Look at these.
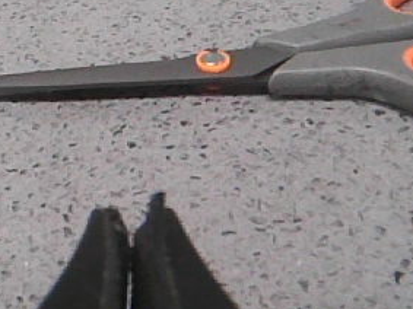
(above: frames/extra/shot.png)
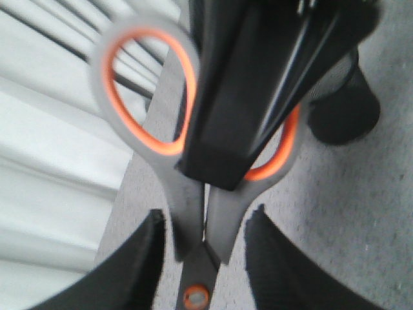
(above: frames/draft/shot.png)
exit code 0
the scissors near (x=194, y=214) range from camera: 11 cm
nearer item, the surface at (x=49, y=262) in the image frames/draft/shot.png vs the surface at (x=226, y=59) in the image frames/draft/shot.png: the surface at (x=226, y=59) in the image frames/draft/shot.png
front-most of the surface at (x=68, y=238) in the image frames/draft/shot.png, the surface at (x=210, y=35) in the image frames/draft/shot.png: the surface at (x=210, y=35) in the image frames/draft/shot.png
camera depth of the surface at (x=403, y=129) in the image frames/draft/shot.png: 35 cm
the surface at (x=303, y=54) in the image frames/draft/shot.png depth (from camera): 8 cm
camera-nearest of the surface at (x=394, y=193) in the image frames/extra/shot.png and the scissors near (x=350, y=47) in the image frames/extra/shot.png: the surface at (x=394, y=193) in the image frames/extra/shot.png
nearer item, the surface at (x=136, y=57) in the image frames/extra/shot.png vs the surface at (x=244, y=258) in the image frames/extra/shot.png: the surface at (x=244, y=258) in the image frames/extra/shot.png
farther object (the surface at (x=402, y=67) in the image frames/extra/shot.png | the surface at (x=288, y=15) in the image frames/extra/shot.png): the surface at (x=288, y=15) in the image frames/extra/shot.png
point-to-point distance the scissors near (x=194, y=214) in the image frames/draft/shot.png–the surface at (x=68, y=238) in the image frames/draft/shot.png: 52 cm
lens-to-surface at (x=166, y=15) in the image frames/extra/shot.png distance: 25 cm
